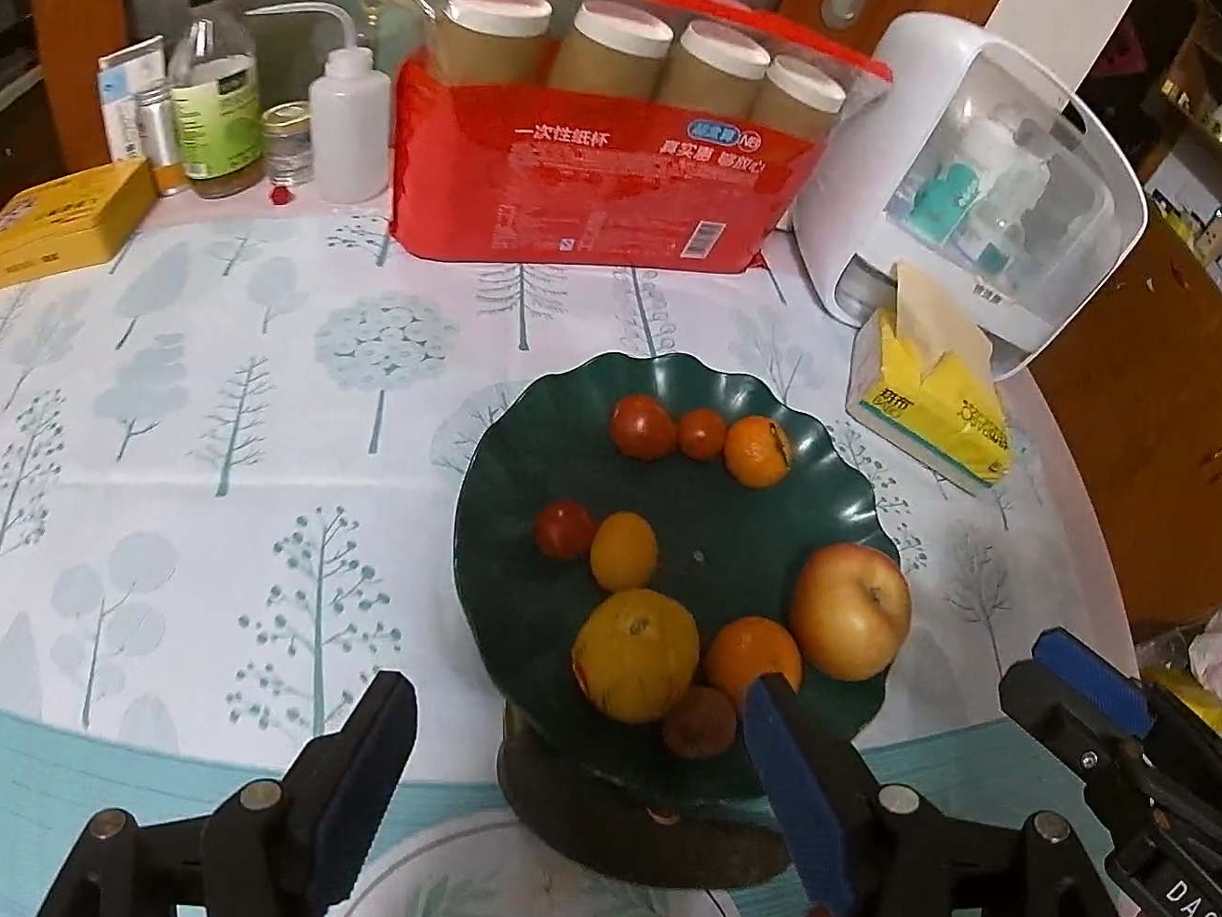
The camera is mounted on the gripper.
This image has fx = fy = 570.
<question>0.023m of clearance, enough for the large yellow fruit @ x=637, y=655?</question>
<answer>No.</answer>
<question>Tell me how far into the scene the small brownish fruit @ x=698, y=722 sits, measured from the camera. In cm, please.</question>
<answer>22.6cm.</answer>
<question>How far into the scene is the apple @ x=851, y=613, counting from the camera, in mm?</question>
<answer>233mm.</answer>
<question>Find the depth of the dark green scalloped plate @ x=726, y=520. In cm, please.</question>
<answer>30.5cm.</answer>
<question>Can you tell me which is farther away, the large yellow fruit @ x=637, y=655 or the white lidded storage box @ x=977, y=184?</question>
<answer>The white lidded storage box.</answer>
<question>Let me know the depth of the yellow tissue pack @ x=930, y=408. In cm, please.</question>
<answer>33.7cm.</answer>
